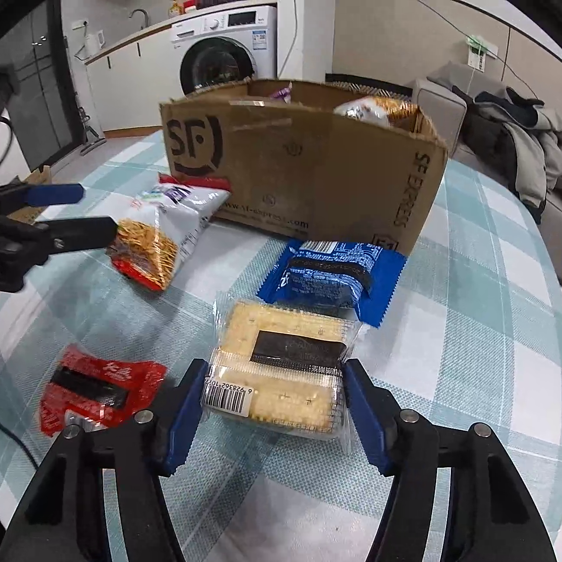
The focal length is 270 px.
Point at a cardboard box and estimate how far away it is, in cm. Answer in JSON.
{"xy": [310, 172], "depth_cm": 14.9}
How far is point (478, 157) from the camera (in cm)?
65.3
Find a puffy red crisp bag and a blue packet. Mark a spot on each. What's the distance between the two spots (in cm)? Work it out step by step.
Puffy red crisp bag: pixel (94, 393), depth ≈ 11.4 cm
Blue packet: pixel (312, 274), depth ≈ 14.6 cm
Difference across the image ≈ 13.6 cm
Depth difference = 14.6 − 11.4 = 3.2 cm
Distance = √(difference across the image² + depth difference²) = √(13.6² + 3.2²) = 14.0 cm
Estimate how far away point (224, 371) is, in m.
0.11
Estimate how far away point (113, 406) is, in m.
0.11
